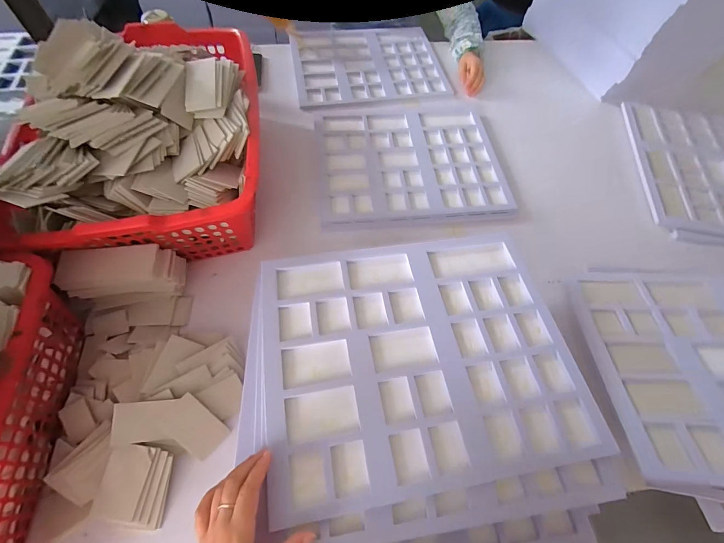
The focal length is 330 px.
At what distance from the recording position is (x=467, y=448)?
40.8cm

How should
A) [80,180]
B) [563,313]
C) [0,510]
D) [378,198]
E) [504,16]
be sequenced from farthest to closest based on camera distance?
1. [504,16]
2. [378,198]
3. [563,313]
4. [80,180]
5. [0,510]

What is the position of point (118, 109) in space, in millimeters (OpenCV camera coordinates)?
(-391, -260, 533)

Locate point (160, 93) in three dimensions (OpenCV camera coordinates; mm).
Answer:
(-338, -299, 557)

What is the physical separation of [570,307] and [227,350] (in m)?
0.60

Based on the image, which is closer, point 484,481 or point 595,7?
point 484,481

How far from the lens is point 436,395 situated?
0.44 m

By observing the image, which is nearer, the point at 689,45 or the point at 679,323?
the point at 679,323

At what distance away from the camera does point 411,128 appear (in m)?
0.83

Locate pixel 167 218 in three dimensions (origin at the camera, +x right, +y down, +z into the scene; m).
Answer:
(-0.281, -0.076, 0.481)

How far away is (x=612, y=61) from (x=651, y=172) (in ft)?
1.11

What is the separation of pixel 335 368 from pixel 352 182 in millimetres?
438

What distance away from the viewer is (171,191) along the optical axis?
0.54m

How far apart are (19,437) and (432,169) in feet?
2.66

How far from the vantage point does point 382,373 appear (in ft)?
1.48

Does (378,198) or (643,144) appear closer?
(378,198)

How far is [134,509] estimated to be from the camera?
1.419 feet

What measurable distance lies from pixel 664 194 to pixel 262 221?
0.89 meters

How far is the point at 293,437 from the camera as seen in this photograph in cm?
40.7

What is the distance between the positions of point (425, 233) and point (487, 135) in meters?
0.34

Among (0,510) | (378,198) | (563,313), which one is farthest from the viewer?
(378,198)

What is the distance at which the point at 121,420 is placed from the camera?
1.485 ft

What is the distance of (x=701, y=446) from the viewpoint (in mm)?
418
